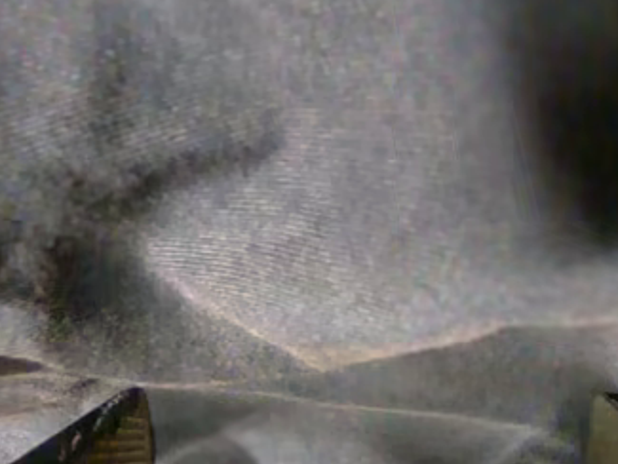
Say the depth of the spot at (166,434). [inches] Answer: 4.8 inches
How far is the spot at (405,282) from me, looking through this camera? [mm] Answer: 91 millimeters
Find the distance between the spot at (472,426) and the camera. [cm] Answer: 10.3 centimeters
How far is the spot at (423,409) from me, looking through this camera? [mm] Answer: 104 millimeters
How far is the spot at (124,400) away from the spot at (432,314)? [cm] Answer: 4.5 centimeters
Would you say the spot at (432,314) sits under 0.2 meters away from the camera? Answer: yep
